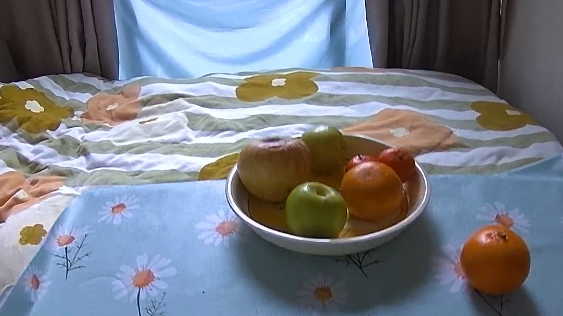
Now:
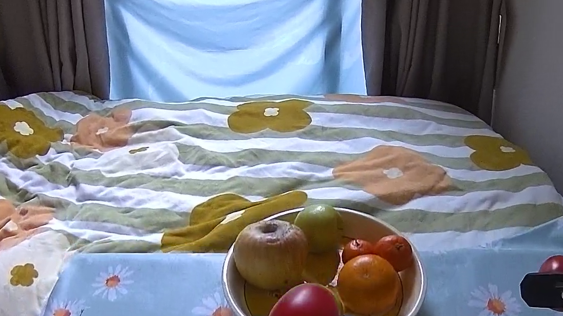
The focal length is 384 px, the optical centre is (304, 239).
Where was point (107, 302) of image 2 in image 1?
[112, 226]
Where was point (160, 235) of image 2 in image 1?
hidden
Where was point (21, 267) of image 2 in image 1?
[31, 228]
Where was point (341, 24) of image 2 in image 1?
[345, 2]
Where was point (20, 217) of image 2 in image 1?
[30, 186]
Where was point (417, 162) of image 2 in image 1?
[423, 123]
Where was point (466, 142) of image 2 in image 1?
[472, 107]
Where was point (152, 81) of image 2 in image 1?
[160, 62]
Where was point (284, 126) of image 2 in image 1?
[291, 95]
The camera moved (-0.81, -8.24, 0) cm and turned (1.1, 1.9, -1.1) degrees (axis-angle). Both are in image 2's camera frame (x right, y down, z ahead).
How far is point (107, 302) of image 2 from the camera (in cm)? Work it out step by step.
Same point in image 1: (112, 226)
Lens distortion: too large to triangulate
Depth by eye ≈ 38.1 cm
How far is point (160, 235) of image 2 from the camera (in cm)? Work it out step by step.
Same point in image 1: hidden, so can't triangulate
Depth by eye ≈ 76.2 cm
